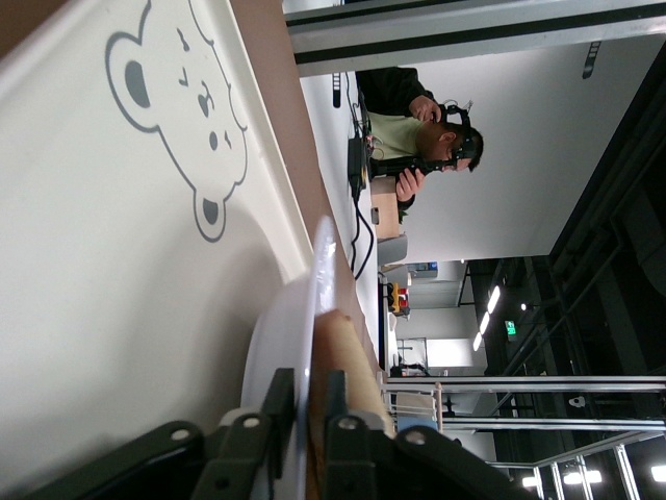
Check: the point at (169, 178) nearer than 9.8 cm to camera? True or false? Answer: false
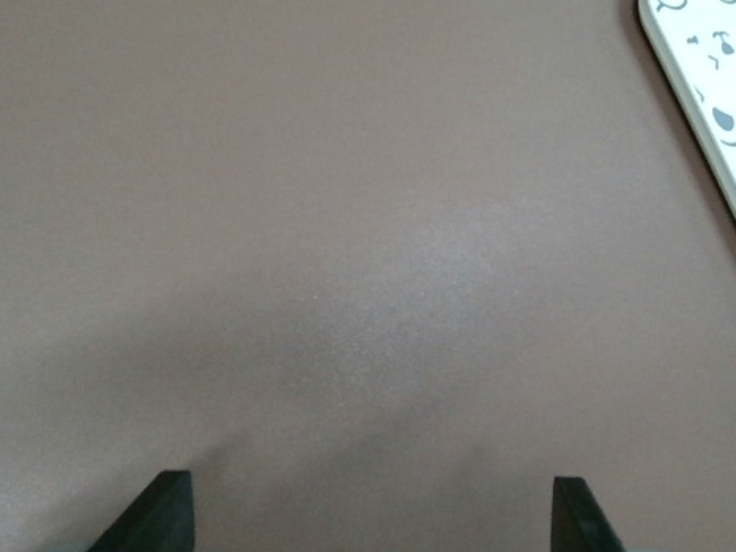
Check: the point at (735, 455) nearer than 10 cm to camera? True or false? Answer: false
